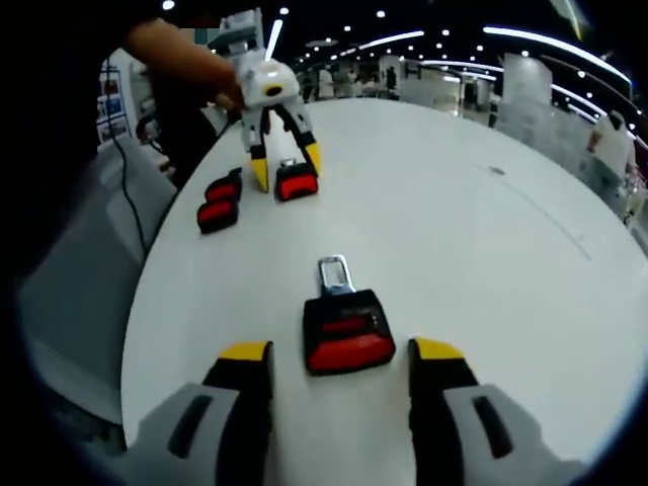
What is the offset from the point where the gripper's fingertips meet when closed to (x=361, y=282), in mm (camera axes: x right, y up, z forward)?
(21, 34, 39)

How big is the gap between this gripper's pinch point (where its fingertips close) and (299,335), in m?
0.03

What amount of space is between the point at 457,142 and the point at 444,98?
514.3 cm

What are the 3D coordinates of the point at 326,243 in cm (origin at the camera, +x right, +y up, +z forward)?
(-0.3, 0.4, 20.0)

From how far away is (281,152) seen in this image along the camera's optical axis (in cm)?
42.6

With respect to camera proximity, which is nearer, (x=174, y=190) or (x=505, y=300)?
(x=505, y=300)

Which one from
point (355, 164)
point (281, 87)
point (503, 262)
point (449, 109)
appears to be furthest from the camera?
point (449, 109)

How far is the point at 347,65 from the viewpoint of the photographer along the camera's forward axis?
3.99 meters

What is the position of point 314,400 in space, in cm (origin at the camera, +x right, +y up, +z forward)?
(-0.9, -9.0, 10.3)

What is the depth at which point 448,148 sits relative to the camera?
1.290 ft

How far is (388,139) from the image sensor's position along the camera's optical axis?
440 millimetres

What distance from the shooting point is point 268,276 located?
0.18m

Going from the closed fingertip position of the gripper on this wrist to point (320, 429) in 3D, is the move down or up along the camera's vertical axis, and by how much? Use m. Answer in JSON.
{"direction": "down", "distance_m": 0.042}

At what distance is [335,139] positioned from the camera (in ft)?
1.52

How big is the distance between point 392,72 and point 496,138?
5197 millimetres

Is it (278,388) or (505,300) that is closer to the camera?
(278,388)

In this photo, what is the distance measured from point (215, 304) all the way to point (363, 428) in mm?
147

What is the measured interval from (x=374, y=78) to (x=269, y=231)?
5705 millimetres

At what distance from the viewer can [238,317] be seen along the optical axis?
14.9 centimetres

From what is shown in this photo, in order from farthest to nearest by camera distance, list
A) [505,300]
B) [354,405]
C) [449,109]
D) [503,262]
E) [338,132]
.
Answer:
[449,109], [338,132], [503,262], [505,300], [354,405]

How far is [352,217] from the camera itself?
0.23 meters

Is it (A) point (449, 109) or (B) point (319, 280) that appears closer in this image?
(B) point (319, 280)

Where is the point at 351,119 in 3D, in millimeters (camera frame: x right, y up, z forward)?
(74, 434, 632)

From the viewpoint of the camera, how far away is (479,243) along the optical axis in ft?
0.59

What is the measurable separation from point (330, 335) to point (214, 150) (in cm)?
72.3

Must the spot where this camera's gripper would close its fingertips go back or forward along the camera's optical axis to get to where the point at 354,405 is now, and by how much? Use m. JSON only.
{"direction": "back", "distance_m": 0.027}
